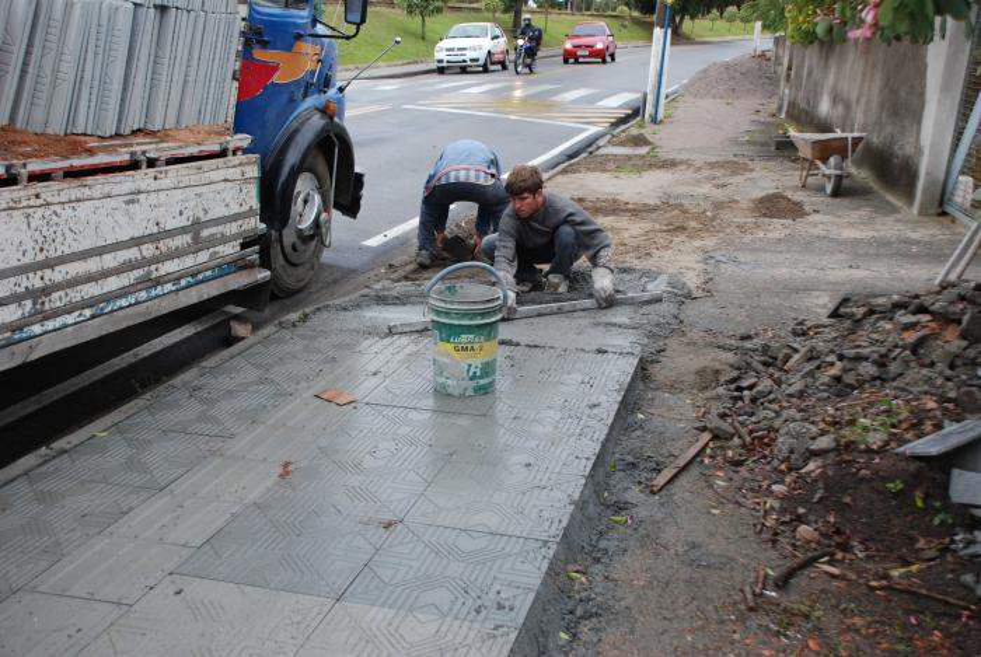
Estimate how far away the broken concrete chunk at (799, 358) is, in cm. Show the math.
Edge pixels: (784, 369), (811, 347)
Actual size ≈ 21.2 cm
Size in the image = √((811 − 784)² + (369 − 347)²) = 35 px
Focal length ≈ 920 px
Distance = focal length × actual size ÷ size in the image = 920 × 21.2 ÷ 35 = 557.3 cm
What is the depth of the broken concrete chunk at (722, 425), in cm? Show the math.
Edge pixels: (706, 417), (732, 437)
Actual size ≈ 17.5 cm
Size in the image = √((732 − 706)² + (437 − 417)²) = 33 px
Distance = focal length × actual size ÷ size in the image = 920 × 17.5 ÷ 33 = 487.9 cm
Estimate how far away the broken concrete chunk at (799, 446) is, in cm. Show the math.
Edge pixels: (804, 421), (785, 462)
Actual size ≈ 21.9 cm
Size in the image = √((804 − 785)² + (462 − 421)²) = 45 px
Distance = focal length × actual size ÷ size in the image = 920 × 21.9 ÷ 45 = 447.7 cm
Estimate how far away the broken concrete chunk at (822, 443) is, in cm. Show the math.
Edge pixels: (808, 447), (836, 440)
Actual size ≈ 13.8 cm
Size in the image = √((836 − 808)² + (447 − 440)²) = 29 px
Distance = focal length × actual size ÷ size in the image = 920 × 13.8 ÷ 29 = 437.8 cm
